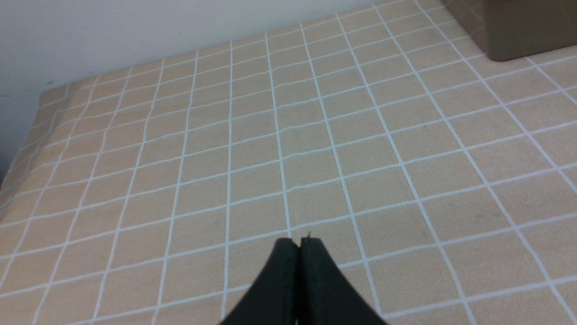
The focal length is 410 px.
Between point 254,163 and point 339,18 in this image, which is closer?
point 254,163

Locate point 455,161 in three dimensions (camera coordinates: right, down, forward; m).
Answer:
(0.124, -0.004, 0.307)

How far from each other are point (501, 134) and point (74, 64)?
0.54 m

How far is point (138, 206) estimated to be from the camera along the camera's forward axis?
35.5 cm

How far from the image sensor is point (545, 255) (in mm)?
240

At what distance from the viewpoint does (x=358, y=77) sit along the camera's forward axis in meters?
0.42

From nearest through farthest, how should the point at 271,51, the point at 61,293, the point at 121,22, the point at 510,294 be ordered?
the point at 510,294 < the point at 61,293 < the point at 271,51 < the point at 121,22

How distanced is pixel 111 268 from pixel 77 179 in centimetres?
13.5

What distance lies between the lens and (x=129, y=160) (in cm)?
40.7

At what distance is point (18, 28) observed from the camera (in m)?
0.53

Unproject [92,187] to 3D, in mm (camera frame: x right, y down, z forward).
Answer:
(-188, 19, 390)

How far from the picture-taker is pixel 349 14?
52.2 cm

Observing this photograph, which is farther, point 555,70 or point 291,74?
point 291,74

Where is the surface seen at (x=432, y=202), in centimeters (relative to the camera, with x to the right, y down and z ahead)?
(9.9, 2.5, 28.5)

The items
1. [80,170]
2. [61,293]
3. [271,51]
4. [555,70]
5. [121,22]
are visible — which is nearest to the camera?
[61,293]

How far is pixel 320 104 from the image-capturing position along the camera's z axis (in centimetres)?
40.0

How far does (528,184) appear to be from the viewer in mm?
278

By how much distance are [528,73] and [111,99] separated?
45.5 centimetres

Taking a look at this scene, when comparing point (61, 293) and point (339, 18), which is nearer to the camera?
point (61, 293)

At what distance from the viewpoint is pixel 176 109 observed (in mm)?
456

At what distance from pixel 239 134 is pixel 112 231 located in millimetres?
141

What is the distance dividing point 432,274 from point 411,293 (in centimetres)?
1.8
